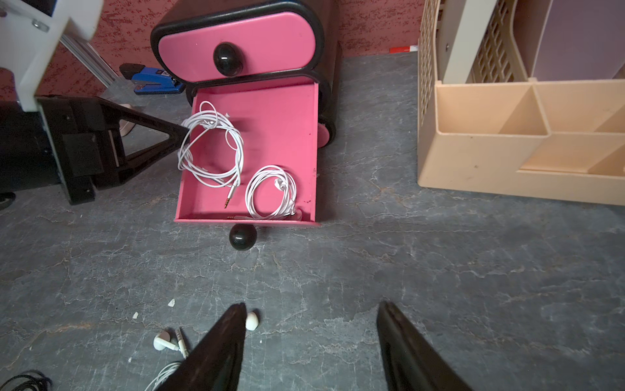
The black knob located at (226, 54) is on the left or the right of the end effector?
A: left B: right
A
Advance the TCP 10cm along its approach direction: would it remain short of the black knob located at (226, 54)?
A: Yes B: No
A
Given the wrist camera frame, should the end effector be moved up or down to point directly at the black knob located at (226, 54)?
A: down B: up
B
